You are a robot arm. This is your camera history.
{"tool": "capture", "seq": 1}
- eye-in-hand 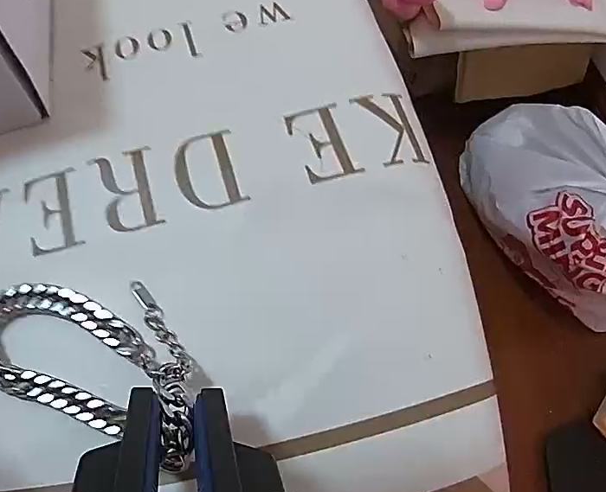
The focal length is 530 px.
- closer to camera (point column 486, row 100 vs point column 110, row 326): point column 110, row 326
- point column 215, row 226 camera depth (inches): 6.3
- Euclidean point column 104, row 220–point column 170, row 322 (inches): 1.6
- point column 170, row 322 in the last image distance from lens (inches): 5.8
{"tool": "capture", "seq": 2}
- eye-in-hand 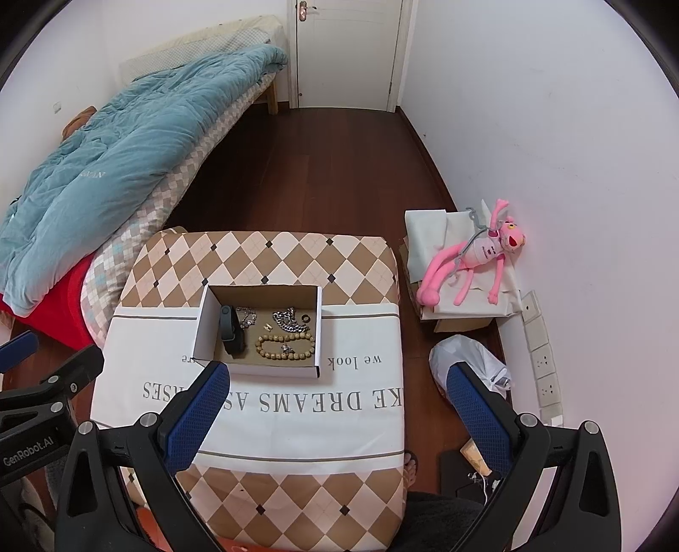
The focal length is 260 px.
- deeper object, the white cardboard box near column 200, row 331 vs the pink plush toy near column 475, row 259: pink plush toy
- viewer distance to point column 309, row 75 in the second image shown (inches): 64.5
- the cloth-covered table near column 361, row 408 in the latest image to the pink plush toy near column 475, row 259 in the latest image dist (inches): 25.4
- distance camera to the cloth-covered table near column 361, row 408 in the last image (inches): 14.1
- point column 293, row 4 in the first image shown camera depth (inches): 7.8
